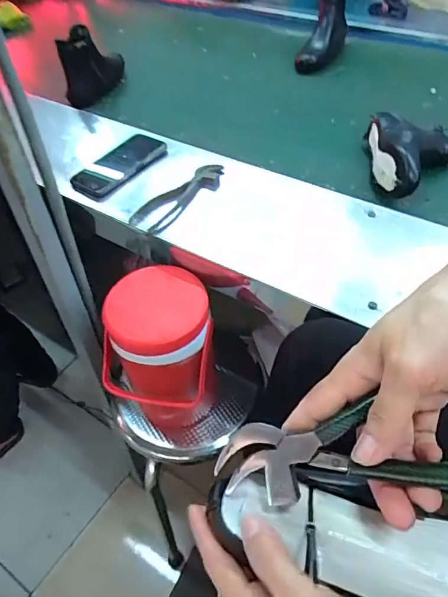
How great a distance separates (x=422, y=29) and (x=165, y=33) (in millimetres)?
706

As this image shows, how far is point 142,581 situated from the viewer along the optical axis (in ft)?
3.37

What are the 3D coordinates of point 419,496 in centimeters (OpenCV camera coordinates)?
(10.7, 10.8, 24.4)

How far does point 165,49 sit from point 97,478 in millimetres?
1164

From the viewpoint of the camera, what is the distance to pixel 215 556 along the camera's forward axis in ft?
0.89

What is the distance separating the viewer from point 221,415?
75.9 centimetres

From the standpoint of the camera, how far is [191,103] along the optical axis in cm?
102.6

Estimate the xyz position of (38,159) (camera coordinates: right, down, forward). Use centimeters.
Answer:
(-21.6, -16.2, 52.0)

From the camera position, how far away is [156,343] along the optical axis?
1.877ft

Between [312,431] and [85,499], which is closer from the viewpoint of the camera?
[312,431]

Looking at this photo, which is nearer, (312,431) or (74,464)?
(312,431)

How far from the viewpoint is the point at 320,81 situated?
3.425ft

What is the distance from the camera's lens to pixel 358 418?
10.06 inches

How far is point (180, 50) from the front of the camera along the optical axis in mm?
1208

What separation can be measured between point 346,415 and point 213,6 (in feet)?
4.99

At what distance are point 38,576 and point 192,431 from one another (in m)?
0.64

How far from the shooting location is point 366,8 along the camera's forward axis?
127.0cm

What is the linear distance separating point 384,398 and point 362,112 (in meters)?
0.82

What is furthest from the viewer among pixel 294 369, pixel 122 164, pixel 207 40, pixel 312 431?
pixel 207 40

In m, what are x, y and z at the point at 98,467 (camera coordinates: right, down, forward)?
(-0.337, 0.456, 1.200)

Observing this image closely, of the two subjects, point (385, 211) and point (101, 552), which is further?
point (101, 552)

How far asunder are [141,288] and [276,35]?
1038mm

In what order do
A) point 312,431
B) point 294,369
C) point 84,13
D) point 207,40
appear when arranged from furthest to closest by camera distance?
1. point 84,13
2. point 207,40
3. point 294,369
4. point 312,431
